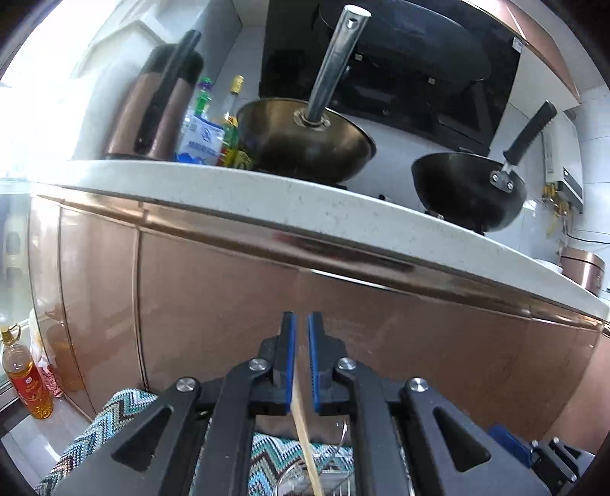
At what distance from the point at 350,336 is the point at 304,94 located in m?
0.786

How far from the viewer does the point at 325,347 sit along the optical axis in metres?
0.089

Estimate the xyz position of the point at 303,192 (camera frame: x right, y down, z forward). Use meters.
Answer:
(0.001, -0.060, 0.212)

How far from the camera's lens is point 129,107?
0.865 feet

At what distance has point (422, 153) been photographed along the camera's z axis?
728mm

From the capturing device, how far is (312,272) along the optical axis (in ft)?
0.756

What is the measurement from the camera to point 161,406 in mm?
51

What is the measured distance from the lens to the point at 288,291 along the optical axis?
0.236m

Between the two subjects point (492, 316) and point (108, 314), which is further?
point (108, 314)

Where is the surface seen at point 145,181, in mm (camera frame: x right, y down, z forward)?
(-187, -91, 224)

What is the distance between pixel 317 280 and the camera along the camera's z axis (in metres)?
0.231

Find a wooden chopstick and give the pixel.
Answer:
(304, 438)

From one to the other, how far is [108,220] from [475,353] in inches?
21.23

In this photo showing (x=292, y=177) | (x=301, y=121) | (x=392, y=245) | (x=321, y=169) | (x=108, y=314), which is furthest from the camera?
(x=292, y=177)

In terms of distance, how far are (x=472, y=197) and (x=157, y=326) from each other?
60.2 cm

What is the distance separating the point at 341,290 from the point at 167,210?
21.2cm

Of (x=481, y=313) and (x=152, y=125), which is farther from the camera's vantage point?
(x=152, y=125)

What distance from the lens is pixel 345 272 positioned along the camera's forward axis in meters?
0.227

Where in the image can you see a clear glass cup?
(305,473)

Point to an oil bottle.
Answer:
(23, 381)
